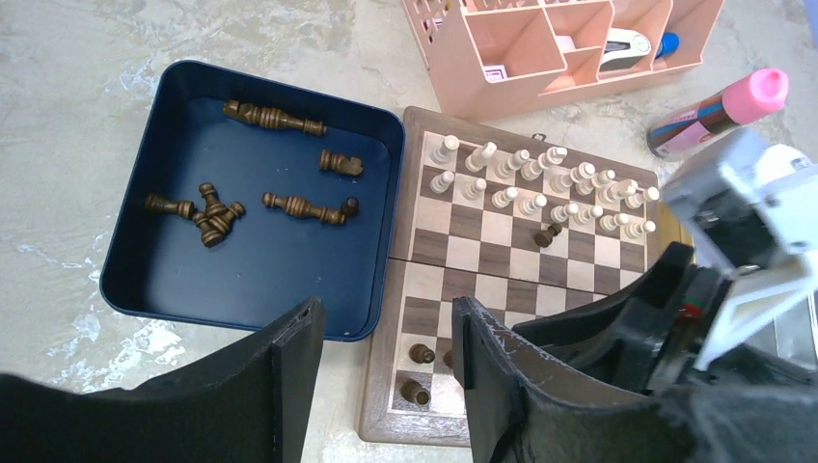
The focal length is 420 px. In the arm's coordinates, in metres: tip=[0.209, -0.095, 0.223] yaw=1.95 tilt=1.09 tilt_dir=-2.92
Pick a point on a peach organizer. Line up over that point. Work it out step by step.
Peach organizer: pixel (476, 34)
Spot straight below the gripper: (333, 322)
Offset right in the image ≈ 0.106 m
Offset up in the image ≈ 0.250 m
Image right, in the arm's axes = (cos(yaw), sin(yaw)) = (cos(1.95), sin(1.95)) = (-0.370, 0.929)
Image up, in the arm's axes = (-sin(yaw), cos(yaw)) = (-0.929, -0.370)
Move = offset right × image right + offset up × image up = 0.106 × (-0.370, 0.929) + 0.250 × (-0.929, -0.370) = (-0.271, 0.006) m
Goal = tip + move = (0.209, -0.095) + (-0.271, 0.006) = (-0.062, -0.089) m
Distance to move = √((-0.271)² + 0.006²) = 0.271 m
Lined up before moving (within 0.02 m)? 0.271 ≥ 0.02, so no
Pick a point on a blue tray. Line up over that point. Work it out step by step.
Blue tray: pixel (285, 259)
Spot straight below the gripper: (333, 322)
Offset right in the image ≈ -0.042 m
Offset up in the image ≈ 0.050 m
Image right, in the arm's axes = (cos(yaw), sin(yaw)) = (cos(1.95), sin(1.95)) = (-0.370, 0.929)
Image up, in the arm's axes = (-sin(yaw), cos(yaw)) = (-0.929, -0.370)
Move = offset right × image right + offset up × image up = -0.042 × (-0.370, 0.929) + 0.050 × (-0.929, -0.370) = (-0.031, -0.058) m
Goal = tip + move = (0.209, -0.095) + (-0.031, -0.058) = (0.178, -0.153) m
Distance to move = √((-0.031)² + (-0.058)²) = 0.066 m
Lined up before moving (within 0.02 m)? 0.066 ≥ 0.02, so no
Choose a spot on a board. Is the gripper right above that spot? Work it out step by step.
Board: pixel (464, 253)
Spot straight below the gripper: (333, 322)
Offset right in the image ≈ 0.108 m
Offset up in the image ≈ 0.059 m
Image right, in the arm's axes = (cos(yaw), sin(yaw)) = (cos(1.95), sin(1.95)) = (-0.370, 0.929)
Image up, in the arm's axes = (-sin(yaw), cos(yaw)) = (-0.929, -0.370)
Move = offset right × image right + offset up × image up = 0.108 × (-0.370, 0.929) + 0.059 × (-0.929, -0.370) = (-0.095, 0.079) m
Goal = tip + move = (0.209, -0.095) + (-0.095, 0.079) = (0.114, -0.016) m
Distance to move = √((-0.095)² + 0.079²) = 0.124 m
Lined up (within 0.02 m)? 0.124 ≥ 0.02, so no
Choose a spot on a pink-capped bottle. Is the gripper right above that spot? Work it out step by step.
Pink-capped bottle: pixel (753, 96)
Spot straight below the gripper: (333, 322)
Offset right in the image ≈ 0.356 m
Offset up in the image ≈ 0.200 m
Image right, in the arm's axes = (cos(yaw), sin(yaw)) = (cos(1.95), sin(1.95)) = (-0.370, 0.929)
Image up, in the arm's axes = (-sin(yaw), cos(yaw)) = (-0.929, -0.370)
Move = offset right × image right + offset up × image up = 0.356 × (-0.370, 0.929) + 0.200 × (-0.929, -0.370) = (-0.318, 0.257) m
Goal = tip + move = (0.209, -0.095) + (-0.318, 0.257) = (-0.109, 0.162) m
Distance to move = √((-0.318)² + 0.257²) = 0.409 m
Lined up (within 0.02 m)? 0.409 ≥ 0.02, so no
